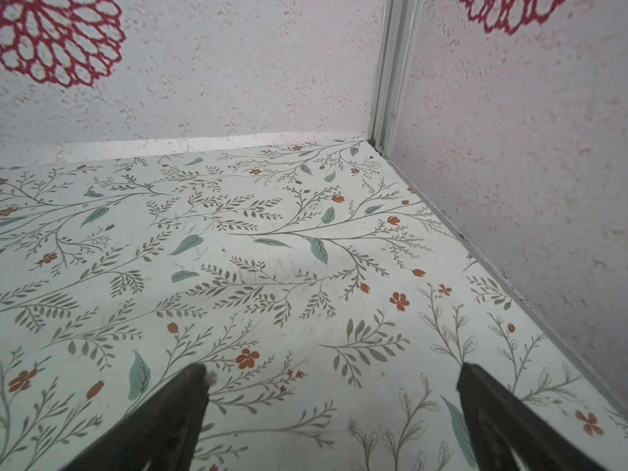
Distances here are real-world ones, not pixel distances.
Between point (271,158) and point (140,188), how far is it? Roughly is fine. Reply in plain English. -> 17 centimeters
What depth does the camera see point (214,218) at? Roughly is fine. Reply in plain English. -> I'd estimate 30 centimeters.
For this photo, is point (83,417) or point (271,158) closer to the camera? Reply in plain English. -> That's point (83,417).
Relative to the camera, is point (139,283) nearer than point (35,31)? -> yep
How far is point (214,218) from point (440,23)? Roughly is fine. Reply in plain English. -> Estimated: 38 centimeters.
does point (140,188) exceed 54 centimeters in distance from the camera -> nope
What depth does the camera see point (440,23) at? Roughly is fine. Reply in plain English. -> 34 centimeters from the camera.
